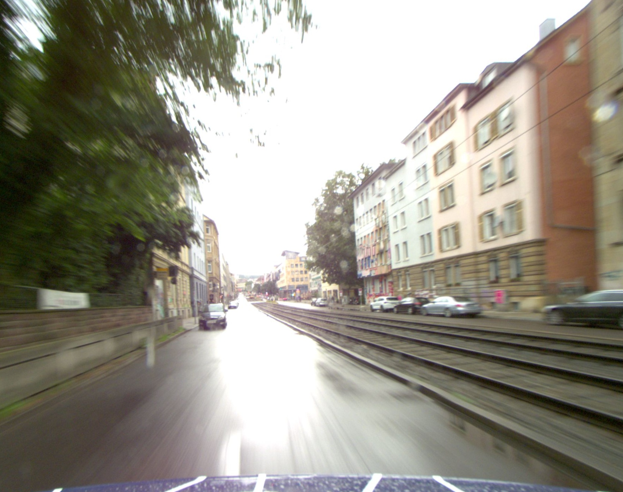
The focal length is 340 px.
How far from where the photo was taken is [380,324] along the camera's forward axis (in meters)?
15.7

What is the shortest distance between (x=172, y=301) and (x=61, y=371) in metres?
19.2

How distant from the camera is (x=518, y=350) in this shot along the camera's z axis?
8.31 m

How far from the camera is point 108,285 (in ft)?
50.9

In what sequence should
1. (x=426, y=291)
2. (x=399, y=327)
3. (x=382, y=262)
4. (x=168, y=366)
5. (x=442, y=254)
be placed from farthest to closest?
(x=382, y=262) > (x=426, y=291) > (x=442, y=254) > (x=399, y=327) > (x=168, y=366)

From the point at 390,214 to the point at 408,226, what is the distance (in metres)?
4.52

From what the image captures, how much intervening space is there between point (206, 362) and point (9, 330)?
4738mm

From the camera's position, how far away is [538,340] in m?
9.90

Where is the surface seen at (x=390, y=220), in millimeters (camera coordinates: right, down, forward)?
(8686, -2597, 41909)

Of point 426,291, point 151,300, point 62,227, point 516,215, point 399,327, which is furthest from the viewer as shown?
point 426,291

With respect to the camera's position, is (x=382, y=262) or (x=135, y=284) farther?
(x=382, y=262)

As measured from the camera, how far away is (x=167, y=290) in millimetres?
22534

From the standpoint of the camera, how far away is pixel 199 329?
19.3 m

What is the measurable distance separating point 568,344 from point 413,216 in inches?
1106

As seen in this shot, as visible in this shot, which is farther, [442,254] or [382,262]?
[382,262]

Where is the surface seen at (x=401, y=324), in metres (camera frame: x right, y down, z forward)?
(3.82, 3.47, 15.21)

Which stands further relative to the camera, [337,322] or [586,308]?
[337,322]

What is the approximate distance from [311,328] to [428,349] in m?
5.84

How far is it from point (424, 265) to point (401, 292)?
473 cm

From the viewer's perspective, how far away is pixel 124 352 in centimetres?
852

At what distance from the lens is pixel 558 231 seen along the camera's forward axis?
75.2 ft

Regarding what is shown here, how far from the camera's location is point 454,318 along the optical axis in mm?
15776

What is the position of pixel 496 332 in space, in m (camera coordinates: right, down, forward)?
(5.95, 2.91, 11.84)
